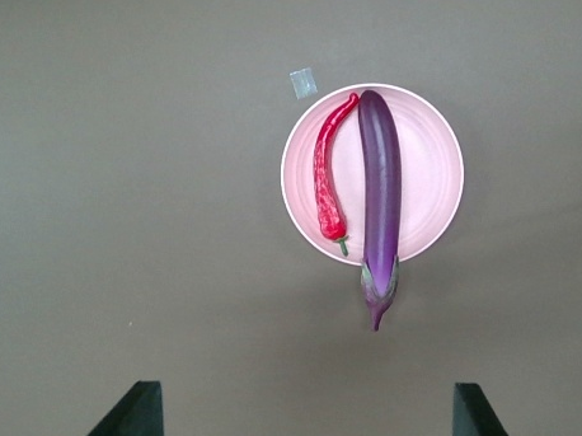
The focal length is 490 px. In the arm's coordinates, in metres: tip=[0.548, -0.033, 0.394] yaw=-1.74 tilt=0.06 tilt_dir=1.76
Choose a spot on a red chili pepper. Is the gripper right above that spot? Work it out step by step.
Red chili pepper: at (329, 214)
Spot straight below the gripper: (351, 224)
Error right in the picture ≈ -0.023 m
Error up in the picture ≈ 0.015 m
Picture right, in the arm's axes = (cos(yaw), sin(yaw)) = (cos(-1.74), sin(-1.74)) = (-0.168, -0.986)
Picture up, in the arm's axes = (-sin(yaw), cos(yaw)) = (0.986, -0.168)
Move = error right × picture right + error up × picture up = -0.023 × (-0.168, -0.986) + 0.015 × (0.986, -0.168) = (0.019, 0.020) m
Target = tip + move = (0.548, -0.033) + (0.019, 0.020) = (0.567, -0.013) m
Distance to move = √(0.019² + 0.020²) = 0.028 m
Lined up (within 0.02 m)? 0.028 ≥ 0.02, so no
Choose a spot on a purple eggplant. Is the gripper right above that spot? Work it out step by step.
Purple eggplant: at (378, 129)
Spot straight below the gripper: (351, 224)
Error right in the picture ≈ 0.031 m
Error up in the picture ≈ 0.105 m
Picture right, in the arm's axes = (cos(yaw), sin(yaw)) = (cos(-1.74), sin(-1.74)) = (-0.168, -0.986)
Picture up, in the arm's axes = (-sin(yaw), cos(yaw)) = (0.986, -0.168)
Move = error right × picture right + error up × picture up = 0.031 × (-0.168, -0.986) + 0.105 × (0.986, -0.168) = (0.098, -0.048) m
Target = tip + move = (0.548, -0.033) + (0.098, -0.048) = (0.646, -0.081) m
Distance to move = √(0.098² + (-0.048)²) = 0.109 m
Lined up (within 0.02 m)? 0.109 ≥ 0.02, so no
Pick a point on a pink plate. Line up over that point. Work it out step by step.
Pink plate: at (431, 151)
Spot straight below the gripper: (351, 224)
Error right in the picture ≈ 0.090 m
Error up in the picture ≈ 0.079 m
Picture right, in the arm's axes = (cos(yaw), sin(yaw)) = (cos(-1.74), sin(-1.74)) = (-0.168, -0.986)
Picture up, in the arm's axes = (-sin(yaw), cos(yaw)) = (0.986, -0.168)
Move = error right × picture right + error up × picture up = 0.090 × (-0.168, -0.986) + 0.079 × (0.986, -0.168) = (0.063, -0.102) m
Target = tip + move = (0.548, -0.033) + (0.063, -0.102) = (0.611, -0.135) m
Distance to move = √(0.063² + (-0.102)²) = 0.120 m
Lined up before the move (within 0.02 m)? 0.120 ≥ 0.02, so no
